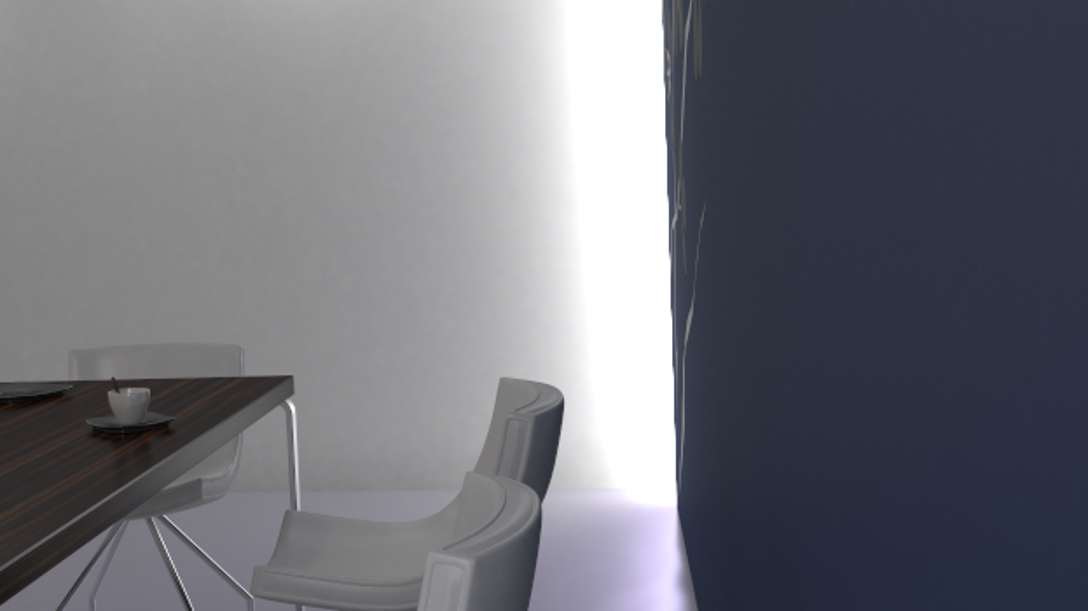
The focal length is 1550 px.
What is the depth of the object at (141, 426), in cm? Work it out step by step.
Edges: (89, 426), (173, 420)
Actual span ≈ 16.5 cm
Apparent span = √((173 - 89)² + (426 - 420)²) = 84 px
Depth = focal length · actual span / apparent span = 1550 · 16.5 / 84 = 304.5 cm
